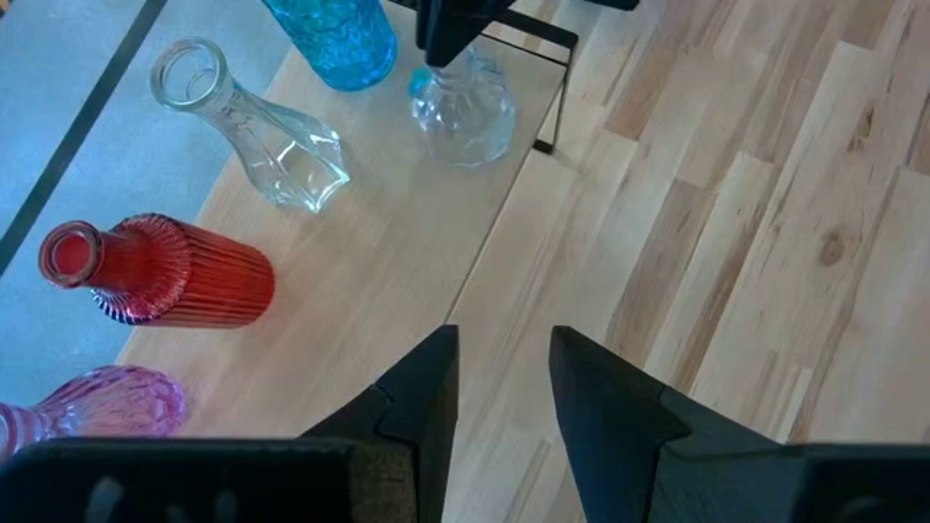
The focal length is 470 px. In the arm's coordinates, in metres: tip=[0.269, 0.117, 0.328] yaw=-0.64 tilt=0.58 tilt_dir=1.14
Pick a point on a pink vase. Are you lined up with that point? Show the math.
Pink vase: pixel (87, 407)
Spot straight below the gripper: (528, 363)
Gap right in the image ≈ -0.229 m
Gap up in the image ≈ -0.026 m
Image right, in the arm's axes = (cos(yaw), sin(yaw)) = (cos(-0.64), sin(-0.64)) = (0.802, -0.597)
Image up, in the arm's axes = (-sin(yaw), cos(yaw)) = (0.597, 0.802)
Move = gap right * image right + gap up * image up = -0.229 * (0.802, -0.597) + (-0.026) * (0.597, 0.802) = (-0.199, 0.116) m
Target = tip + move = (0.269, 0.117) + (-0.199, 0.116) = (0.070, 0.233) m
Length of the move = sqrt((-0.199)^2 + 0.116^2) = 0.230 m
Lined up (within 0.02 m)? 0.230 >= 0.02, so no
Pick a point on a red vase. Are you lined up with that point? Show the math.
Red vase: pixel (162, 269)
Spot straight below the gripper: (528, 363)
Gap right in the image ≈ -0.177 m
Gap up in the image ≈ 0.043 m
Image right, in the arm's axes = (cos(yaw), sin(yaw)) = (cos(-0.64), sin(-0.64)) = (0.802, -0.597)
Image up, in the arm's axes = (-sin(yaw), cos(yaw)) = (0.597, 0.802)
Move = gap right * image right + gap up * image up = -0.177 * (0.802, -0.597) + 0.043 * (0.597, 0.802) = (-0.116, 0.140) m
Target = tip + move = (0.269, 0.117) + (-0.116, 0.140) = (0.153, 0.257) m
Length of the move = sqrt((-0.116)^2 + 0.140^2) = 0.182 m
Lined up (within 0.02 m)? 0.182 >= 0.02, so no
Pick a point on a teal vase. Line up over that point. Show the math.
Teal vase: pixel (342, 37)
Spot straight below the gripper: (528, 363)
Gap right in the image ≈ -0.105 m
Gap up in the image ≈ 0.193 m
Image right, in the arm's axes = (cos(yaw), sin(yaw)) = (cos(-0.64), sin(-0.64)) = (0.802, -0.597)
Image up, in the arm's axes = (-sin(yaw), cos(yaw)) = (0.597, 0.802)
Move = gap right * image right + gap up * image up = -0.105 * (0.802, -0.597) + 0.193 * (0.597, 0.802) = (0.031, 0.217) m
Target = tip + move = (0.269, 0.117) + (0.031, 0.217) = (0.300, 0.334) m
Length of the move = sqrt(0.031^2 + 0.217^2) = 0.219 m
Lined up to begin with (within 0.02 m)? 0.219 >= 0.02, so no
